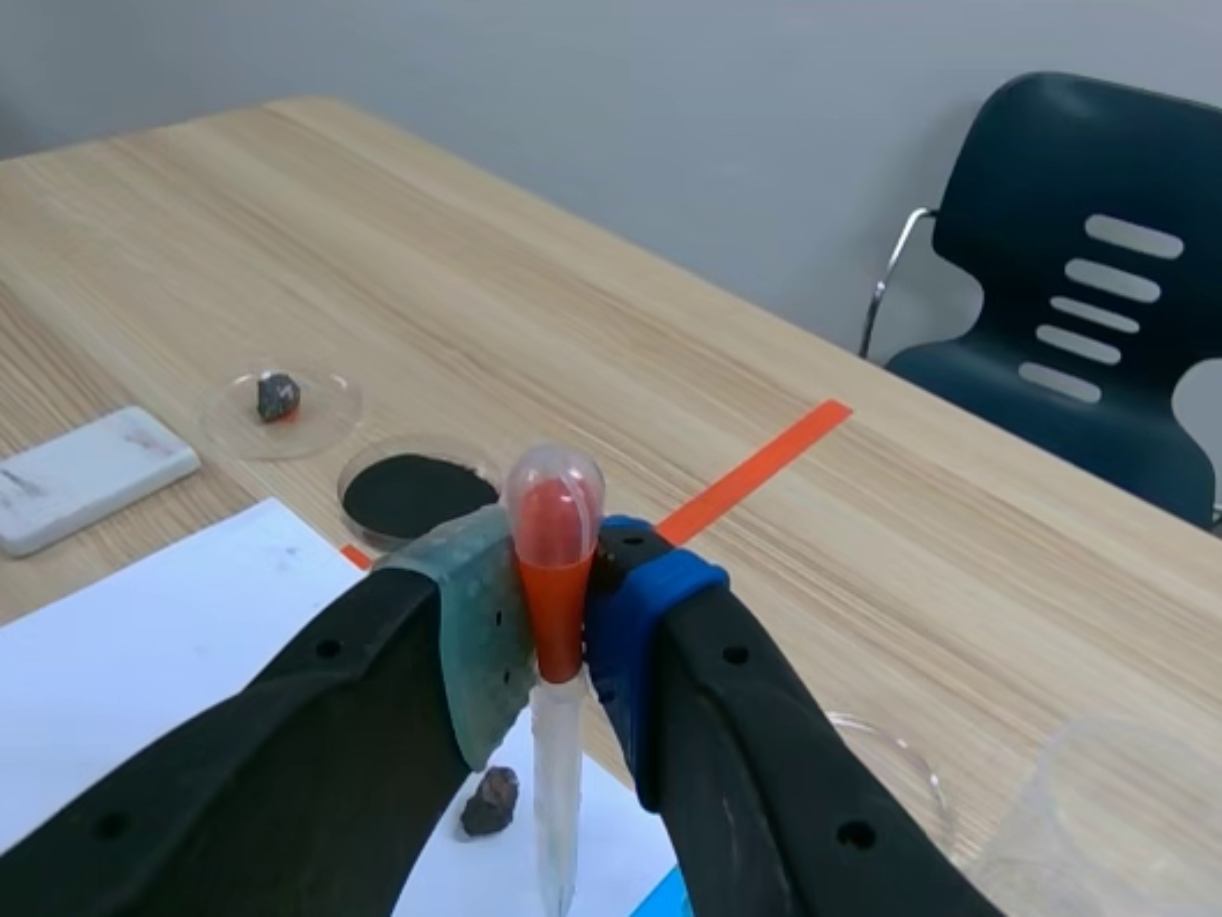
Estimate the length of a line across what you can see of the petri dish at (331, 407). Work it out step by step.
Actual size ≈ 9.3 cm
Edge pixels: (202, 411), (361, 411)
Size in pixels = 361 − 202 = 159 px
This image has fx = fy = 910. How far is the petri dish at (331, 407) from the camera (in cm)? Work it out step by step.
Depth = focal length × actual size / size in pixels = 910 × 9.3 / 159 = 53.2 cm
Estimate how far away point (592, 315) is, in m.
0.665
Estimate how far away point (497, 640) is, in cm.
10.7
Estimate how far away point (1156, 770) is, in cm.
32.5
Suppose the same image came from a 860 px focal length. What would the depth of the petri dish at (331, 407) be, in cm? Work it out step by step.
Depth = focal length × actual size / size in pixels = 860 × 9.3 / 159 = 50.3 cm
